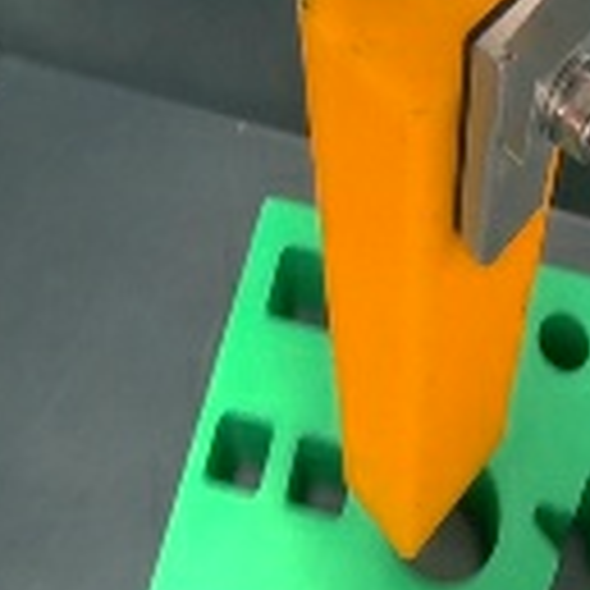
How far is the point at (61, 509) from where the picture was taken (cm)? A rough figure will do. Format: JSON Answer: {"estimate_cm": 39}
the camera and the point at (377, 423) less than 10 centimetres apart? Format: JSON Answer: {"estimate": false}
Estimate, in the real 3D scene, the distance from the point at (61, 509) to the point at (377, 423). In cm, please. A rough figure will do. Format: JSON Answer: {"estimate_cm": 24}
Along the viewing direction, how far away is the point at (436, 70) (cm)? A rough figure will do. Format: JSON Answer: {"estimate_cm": 12}
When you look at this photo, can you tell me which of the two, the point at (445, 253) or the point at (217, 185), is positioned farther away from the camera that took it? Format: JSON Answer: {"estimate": "point at (217, 185)"}
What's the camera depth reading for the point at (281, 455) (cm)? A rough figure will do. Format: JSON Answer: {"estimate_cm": 34}
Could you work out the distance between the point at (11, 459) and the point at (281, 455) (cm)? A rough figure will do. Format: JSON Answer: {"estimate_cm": 16}
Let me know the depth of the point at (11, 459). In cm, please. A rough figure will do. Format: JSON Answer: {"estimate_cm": 40}
